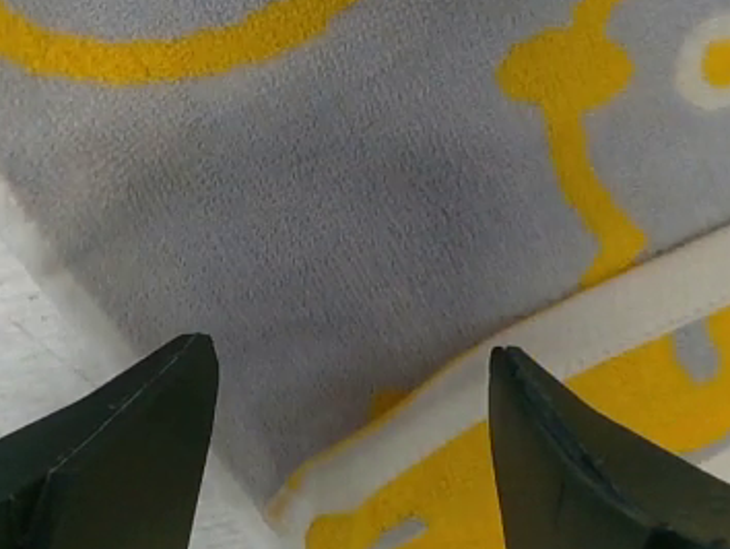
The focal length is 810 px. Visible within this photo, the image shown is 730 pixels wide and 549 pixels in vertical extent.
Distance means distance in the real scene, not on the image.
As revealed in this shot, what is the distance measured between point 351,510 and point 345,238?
0.207ft

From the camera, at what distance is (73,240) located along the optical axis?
0.166 metres

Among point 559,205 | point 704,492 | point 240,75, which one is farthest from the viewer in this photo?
point 559,205

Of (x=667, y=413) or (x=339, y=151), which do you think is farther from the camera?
(x=667, y=413)

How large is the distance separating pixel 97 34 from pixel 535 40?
0.086 metres

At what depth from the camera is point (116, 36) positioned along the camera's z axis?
15.3cm

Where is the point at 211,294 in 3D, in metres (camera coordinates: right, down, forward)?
(-0.033, 0.004, 0.175)

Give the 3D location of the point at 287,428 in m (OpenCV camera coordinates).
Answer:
(-0.018, 0.036, 0.189)

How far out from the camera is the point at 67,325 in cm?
17.3

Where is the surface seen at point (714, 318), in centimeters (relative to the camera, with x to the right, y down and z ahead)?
(7.9, 1.0, 18.1)

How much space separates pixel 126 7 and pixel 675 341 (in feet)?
0.445

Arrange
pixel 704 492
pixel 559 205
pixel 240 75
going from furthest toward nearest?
pixel 559 205 > pixel 240 75 > pixel 704 492

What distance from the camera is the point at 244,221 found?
17.0 cm

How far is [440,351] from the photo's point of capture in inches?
7.43

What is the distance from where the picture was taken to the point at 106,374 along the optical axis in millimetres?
178

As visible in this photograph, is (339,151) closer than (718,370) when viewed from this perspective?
Yes

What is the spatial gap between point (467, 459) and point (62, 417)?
0.104 m

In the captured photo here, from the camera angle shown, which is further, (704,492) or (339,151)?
(339,151)

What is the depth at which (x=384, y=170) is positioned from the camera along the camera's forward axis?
0.171 meters

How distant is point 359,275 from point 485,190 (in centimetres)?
3.3

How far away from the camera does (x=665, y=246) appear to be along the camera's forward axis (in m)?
0.188

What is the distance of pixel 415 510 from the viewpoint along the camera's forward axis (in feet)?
0.622

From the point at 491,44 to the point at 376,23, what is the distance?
2.4cm
